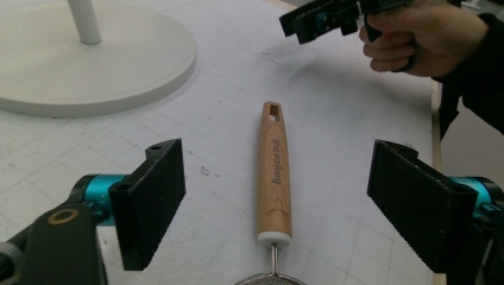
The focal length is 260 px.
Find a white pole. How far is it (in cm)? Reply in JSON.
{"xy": [92, 35], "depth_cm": 25.0}
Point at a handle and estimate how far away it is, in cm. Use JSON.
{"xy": [273, 179], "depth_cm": 17.1}
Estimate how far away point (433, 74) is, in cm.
29.6
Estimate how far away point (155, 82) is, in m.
0.230
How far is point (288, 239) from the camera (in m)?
0.150
